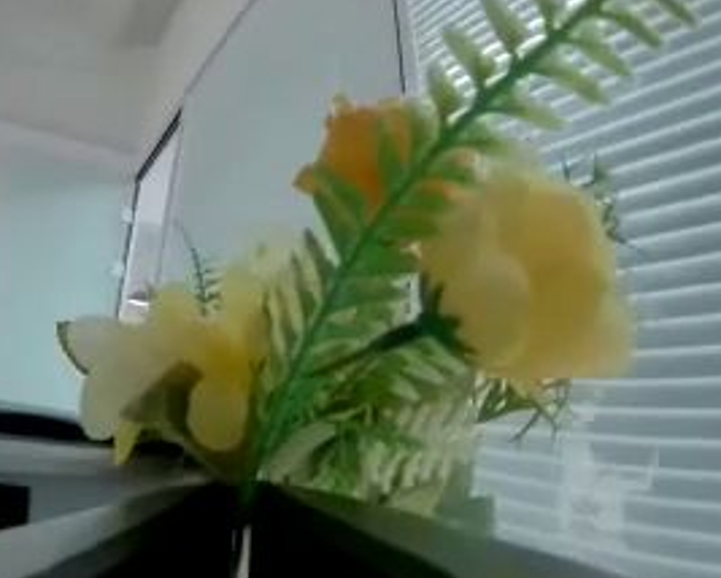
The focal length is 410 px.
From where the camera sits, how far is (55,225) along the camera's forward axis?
1.816 metres

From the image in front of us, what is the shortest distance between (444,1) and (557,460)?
62.6 centimetres

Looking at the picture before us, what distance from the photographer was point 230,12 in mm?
1250

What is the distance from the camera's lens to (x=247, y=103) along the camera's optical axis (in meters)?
1.059

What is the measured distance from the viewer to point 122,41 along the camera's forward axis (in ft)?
6.547

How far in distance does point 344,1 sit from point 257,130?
0.373m

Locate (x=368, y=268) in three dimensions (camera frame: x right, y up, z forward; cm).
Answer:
(0.2, 0.5, 10.1)

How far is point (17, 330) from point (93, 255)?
1.950 feet

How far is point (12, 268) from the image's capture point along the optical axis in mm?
1637

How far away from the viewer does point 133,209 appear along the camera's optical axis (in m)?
2.112

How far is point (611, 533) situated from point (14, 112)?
9.038 feet

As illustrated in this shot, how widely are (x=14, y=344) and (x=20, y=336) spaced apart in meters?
0.052

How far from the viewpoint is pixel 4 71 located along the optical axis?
1567mm

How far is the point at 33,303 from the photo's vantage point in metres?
1.707

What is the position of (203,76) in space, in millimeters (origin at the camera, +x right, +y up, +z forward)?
(-610, 880, 1469)

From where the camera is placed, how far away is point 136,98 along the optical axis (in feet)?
7.003

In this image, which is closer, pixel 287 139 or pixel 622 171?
pixel 622 171

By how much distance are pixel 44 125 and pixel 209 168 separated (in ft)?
4.904

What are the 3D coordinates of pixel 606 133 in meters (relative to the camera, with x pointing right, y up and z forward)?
(0.246, 0.148, 0.375)
